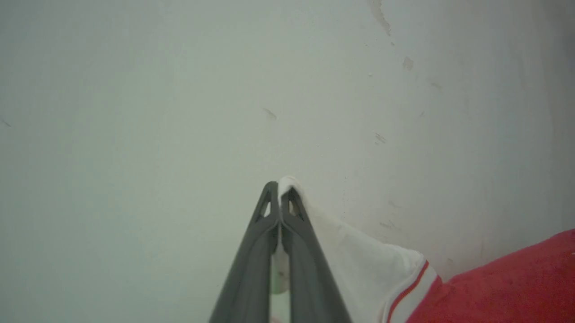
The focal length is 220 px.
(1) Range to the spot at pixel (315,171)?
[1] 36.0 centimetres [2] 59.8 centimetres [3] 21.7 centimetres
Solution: 3
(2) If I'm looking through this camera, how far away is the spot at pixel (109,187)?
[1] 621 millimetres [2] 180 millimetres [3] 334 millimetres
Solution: 2
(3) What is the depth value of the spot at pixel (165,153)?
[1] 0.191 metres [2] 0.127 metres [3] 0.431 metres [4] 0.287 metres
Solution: 1
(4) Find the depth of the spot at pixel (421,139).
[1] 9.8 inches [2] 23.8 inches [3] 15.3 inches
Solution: 1
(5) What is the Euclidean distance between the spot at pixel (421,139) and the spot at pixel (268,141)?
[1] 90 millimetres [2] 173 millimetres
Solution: 2
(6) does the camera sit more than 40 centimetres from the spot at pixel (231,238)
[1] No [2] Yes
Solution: 1
